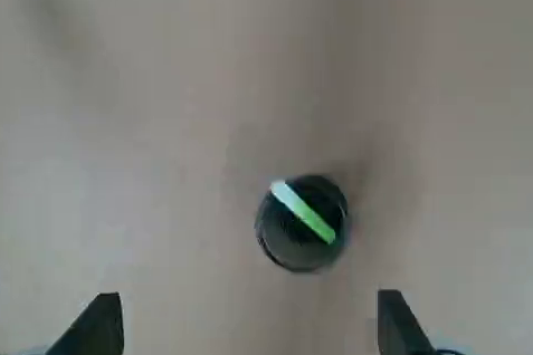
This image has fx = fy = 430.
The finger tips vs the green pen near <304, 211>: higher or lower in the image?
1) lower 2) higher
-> 1
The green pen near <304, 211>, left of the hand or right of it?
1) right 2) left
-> 1
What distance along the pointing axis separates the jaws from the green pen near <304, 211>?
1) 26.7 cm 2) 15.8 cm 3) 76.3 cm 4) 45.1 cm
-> 1
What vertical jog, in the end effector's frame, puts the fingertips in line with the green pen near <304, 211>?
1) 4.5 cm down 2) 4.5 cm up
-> 1
